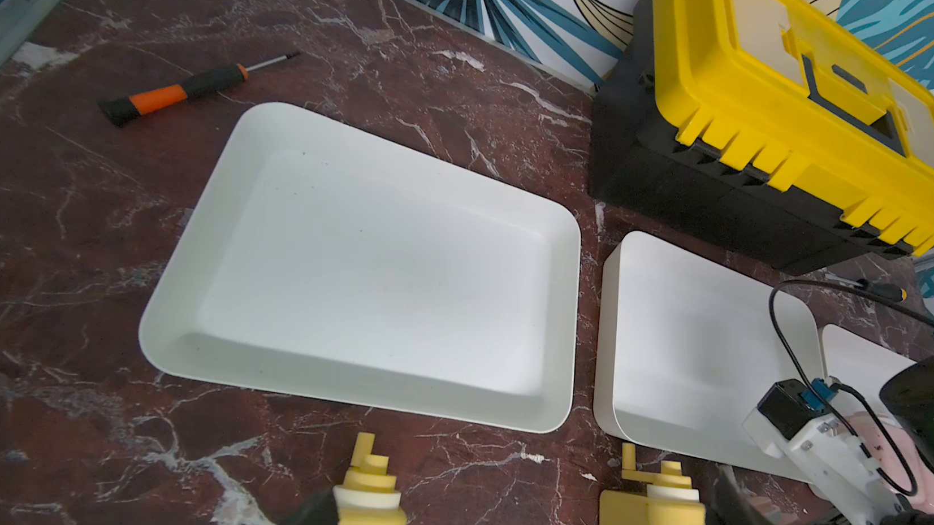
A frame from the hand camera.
Which way does the screwdriver at [217, 79] need to move, left or right, to be horizontally centred in the photo?

right

To place the screwdriver at [217, 79] at the toolbox at [768, 138], which direction across the image would it travel, left or right?

right

